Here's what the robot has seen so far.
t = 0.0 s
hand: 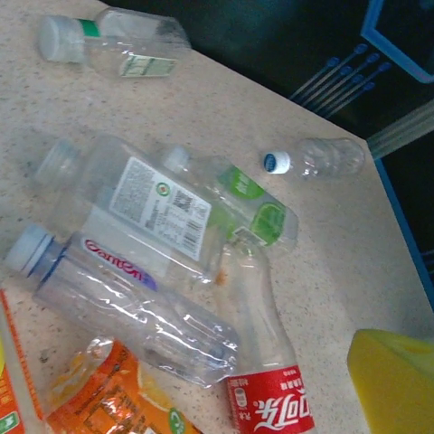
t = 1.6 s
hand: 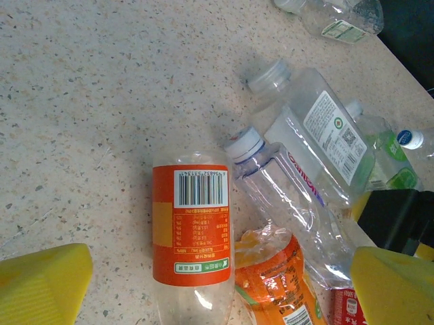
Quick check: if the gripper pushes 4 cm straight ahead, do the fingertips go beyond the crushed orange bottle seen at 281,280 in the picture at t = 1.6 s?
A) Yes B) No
B) No
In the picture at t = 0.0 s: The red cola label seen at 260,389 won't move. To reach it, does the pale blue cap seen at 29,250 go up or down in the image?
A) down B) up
A) down
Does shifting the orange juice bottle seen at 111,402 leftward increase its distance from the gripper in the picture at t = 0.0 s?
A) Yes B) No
A) Yes
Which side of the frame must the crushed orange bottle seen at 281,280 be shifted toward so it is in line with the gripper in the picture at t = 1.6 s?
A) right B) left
B) left
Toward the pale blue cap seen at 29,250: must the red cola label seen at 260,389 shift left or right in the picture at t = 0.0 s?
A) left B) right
A) left
